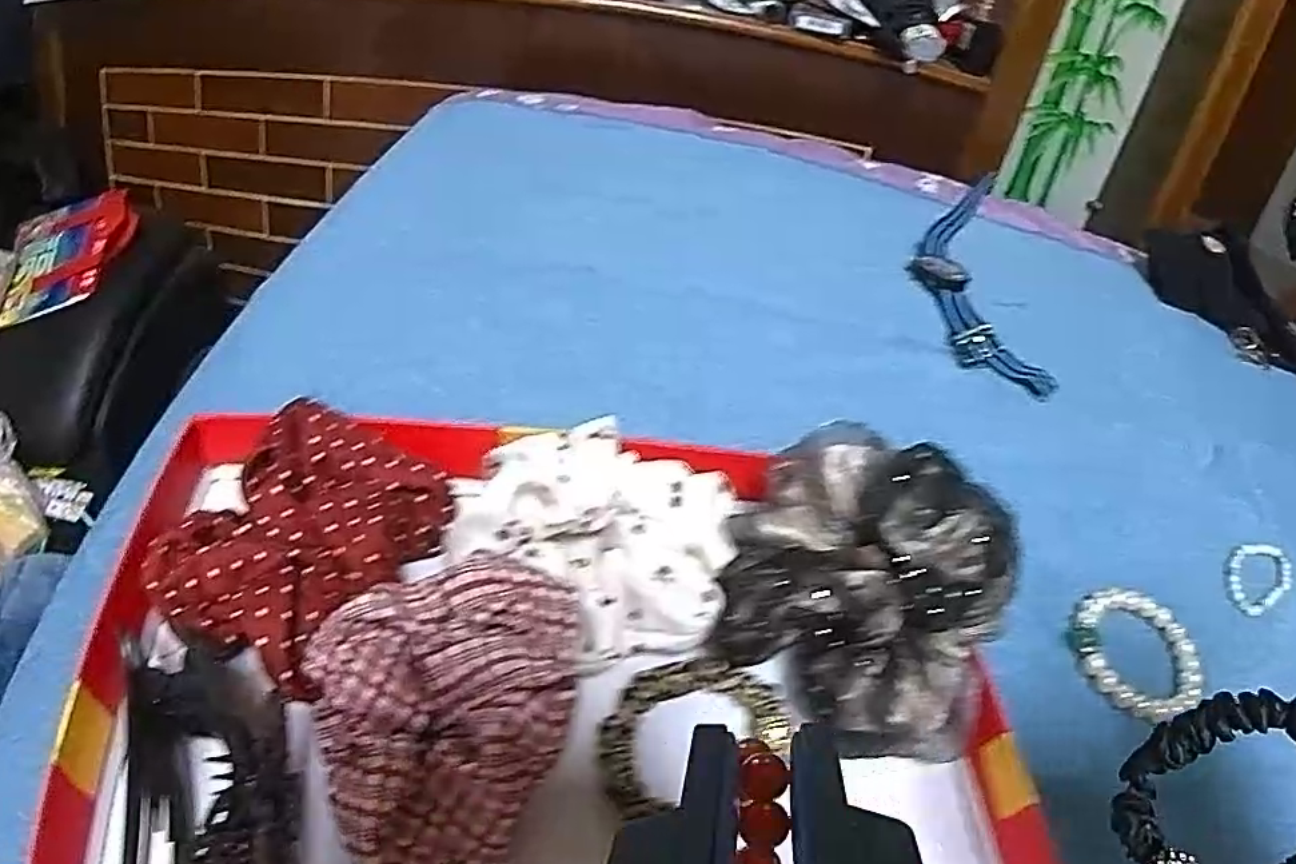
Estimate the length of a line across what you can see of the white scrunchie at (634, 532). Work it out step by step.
Physical size ≈ 8.1 cm
Edges: (500, 445), (713, 624)
Apparent size = sqrt((713 - 500)^2 + (624 - 445)^2) = 278 px
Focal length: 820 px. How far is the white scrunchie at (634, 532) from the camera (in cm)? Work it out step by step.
Depth = focal length * physical size / apparent size = 820 * 8.1 / 278 = 23.9 cm
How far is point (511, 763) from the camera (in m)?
0.178
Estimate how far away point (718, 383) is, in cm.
38.2
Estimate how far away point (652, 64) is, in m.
0.718
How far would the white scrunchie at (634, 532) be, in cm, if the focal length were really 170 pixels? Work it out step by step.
Depth = focal length * physical size / apparent size = 170 * 8.1 / 278 = 5.0 cm
